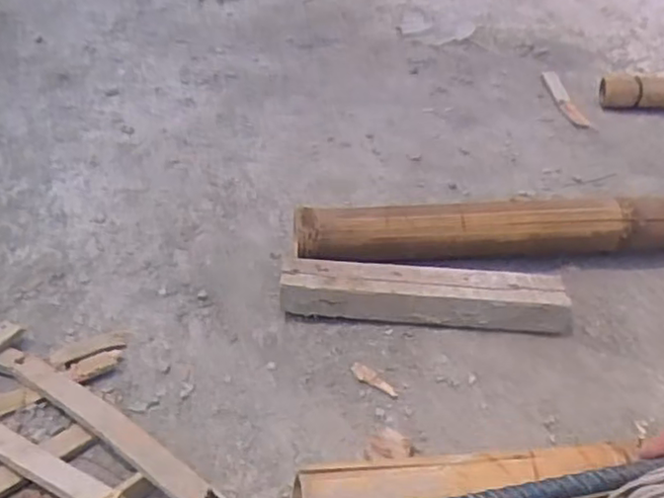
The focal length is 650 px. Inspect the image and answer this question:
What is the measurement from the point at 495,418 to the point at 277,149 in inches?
20.35

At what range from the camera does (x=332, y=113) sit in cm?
105.0

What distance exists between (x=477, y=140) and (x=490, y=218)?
303mm

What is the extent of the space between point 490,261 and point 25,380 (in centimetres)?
50.8

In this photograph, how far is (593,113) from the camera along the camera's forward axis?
3.625 ft

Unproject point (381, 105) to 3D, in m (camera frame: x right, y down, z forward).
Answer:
(0.083, -0.241, 1.093)

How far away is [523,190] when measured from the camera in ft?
2.991

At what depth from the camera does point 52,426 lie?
1.901 feet

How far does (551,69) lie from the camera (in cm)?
123.0

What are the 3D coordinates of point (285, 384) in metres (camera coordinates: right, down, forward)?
(-0.045, 0.130, 0.624)

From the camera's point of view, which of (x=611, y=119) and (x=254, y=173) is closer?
(x=254, y=173)

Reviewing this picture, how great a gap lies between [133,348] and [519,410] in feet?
1.243

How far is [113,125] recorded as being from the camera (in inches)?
39.94

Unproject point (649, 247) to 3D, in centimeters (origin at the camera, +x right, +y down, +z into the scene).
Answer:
(38.1, -0.2, 78.4)

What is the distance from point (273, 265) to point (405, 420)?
0.822ft

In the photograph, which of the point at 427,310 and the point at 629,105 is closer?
the point at 427,310

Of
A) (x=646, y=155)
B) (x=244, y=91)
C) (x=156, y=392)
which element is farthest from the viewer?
(x=244, y=91)

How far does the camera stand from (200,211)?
837mm

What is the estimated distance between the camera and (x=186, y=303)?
70.4 cm

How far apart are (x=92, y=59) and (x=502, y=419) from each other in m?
0.975

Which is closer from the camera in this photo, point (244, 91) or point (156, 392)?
point (156, 392)

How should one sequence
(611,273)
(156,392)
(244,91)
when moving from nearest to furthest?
1. (156,392)
2. (611,273)
3. (244,91)

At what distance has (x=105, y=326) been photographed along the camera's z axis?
67.3 centimetres
